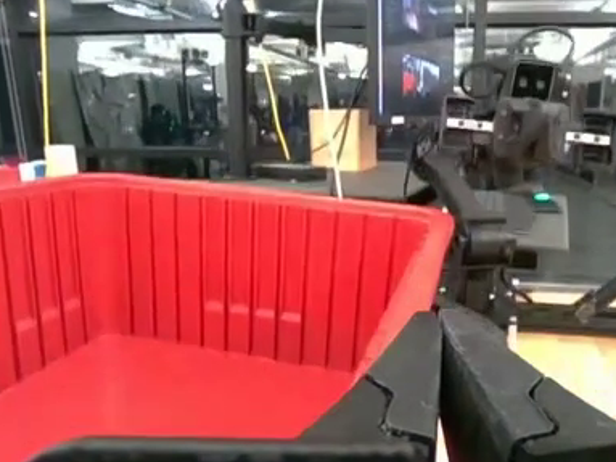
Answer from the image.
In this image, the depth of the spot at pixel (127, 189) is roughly 24.8 inches.
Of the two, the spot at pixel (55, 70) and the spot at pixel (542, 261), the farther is the spot at pixel (55, 70).
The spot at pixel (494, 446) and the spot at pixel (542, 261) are 42.0 inches apart.
